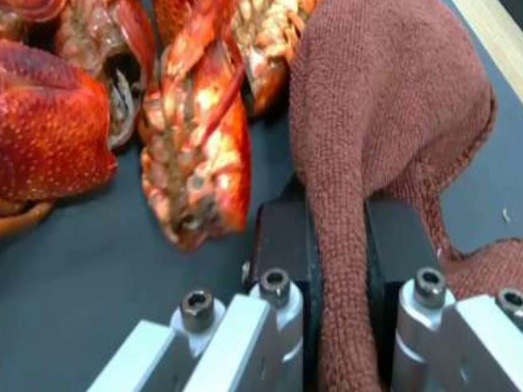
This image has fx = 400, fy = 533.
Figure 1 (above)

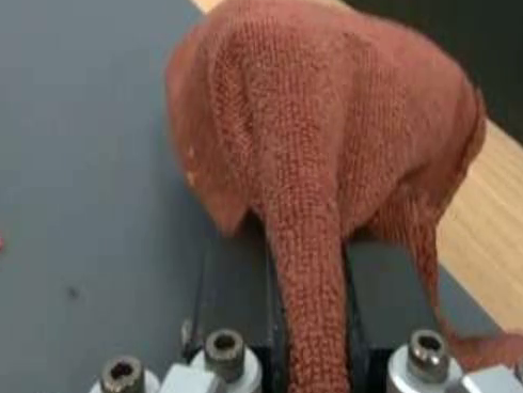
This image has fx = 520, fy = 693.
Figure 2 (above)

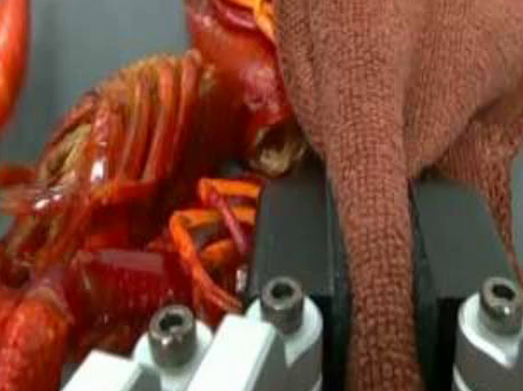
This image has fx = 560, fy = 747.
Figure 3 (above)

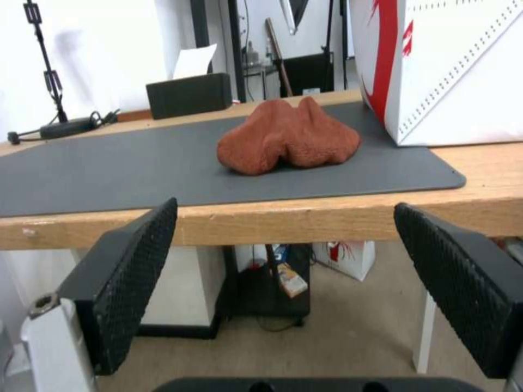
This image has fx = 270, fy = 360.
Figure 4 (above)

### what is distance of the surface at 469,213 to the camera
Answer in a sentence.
The z-distance from the camera to the surface at 469,213 is 17.3 centimetres.

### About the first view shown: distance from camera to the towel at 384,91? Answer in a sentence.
The z-distance from the camera to the towel at 384,91 is 12.6 centimetres.

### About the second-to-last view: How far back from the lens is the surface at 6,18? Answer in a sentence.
Relative to the camera, the surface at 6,18 sits at a depth of 14.9 centimetres.

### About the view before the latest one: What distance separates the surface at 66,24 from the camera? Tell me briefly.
The depth of the surface at 66,24 is 17.3 centimetres.

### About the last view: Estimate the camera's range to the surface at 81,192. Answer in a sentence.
The range from the camera to the surface at 81,192 is 29.5 centimetres.

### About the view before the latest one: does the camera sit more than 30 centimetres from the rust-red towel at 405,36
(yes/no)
No

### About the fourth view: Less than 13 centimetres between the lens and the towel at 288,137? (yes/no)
No

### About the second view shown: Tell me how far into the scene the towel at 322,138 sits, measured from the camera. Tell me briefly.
The towel at 322,138 is at a depth of 11.8 centimetres.

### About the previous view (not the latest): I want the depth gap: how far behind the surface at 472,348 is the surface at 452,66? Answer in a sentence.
Seen from the camera, the surface at 452,66 lies further off than the surface at 472,348 by about 4.5 centimetres.

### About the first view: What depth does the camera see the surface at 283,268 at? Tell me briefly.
The depth at the surface at 283,268 is 9.4 centimetres.

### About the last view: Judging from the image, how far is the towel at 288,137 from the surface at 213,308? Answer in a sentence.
The actual distance between the towel at 288,137 and the surface at 213,308 is close to 104.5 centimetres.

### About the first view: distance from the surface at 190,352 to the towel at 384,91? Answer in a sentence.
The straight-line distance between the surface at 190,352 and the towel at 384,91 is 8.5 centimetres.

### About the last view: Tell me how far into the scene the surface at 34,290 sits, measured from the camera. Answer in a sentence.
Along the camera's viewing axis, the surface at 34,290 is 123.3 centimetres out.

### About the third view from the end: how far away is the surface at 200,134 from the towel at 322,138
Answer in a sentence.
In the real scene, the towel at 322,138 and the surface at 200,134 are separated by 3.7 centimetres, point to point.

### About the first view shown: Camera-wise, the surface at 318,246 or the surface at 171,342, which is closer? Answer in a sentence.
Checking the surface at 318,246 against the surface at 171,342, the one with less depth is the surface at 171,342.

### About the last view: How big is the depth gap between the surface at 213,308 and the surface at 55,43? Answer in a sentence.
Measured from the camera, the surface at 213,308 sits behind the surface at 55,43 by 29.0 centimetres.

